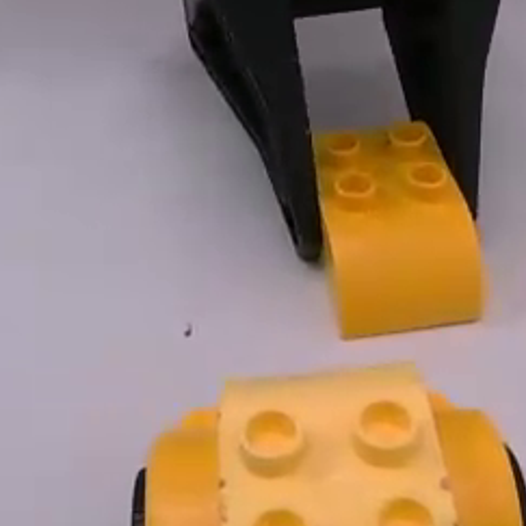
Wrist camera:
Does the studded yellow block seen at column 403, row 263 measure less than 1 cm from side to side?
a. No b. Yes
a
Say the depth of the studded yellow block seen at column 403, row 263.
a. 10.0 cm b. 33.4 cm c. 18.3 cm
c
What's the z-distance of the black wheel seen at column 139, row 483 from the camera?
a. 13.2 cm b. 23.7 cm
a
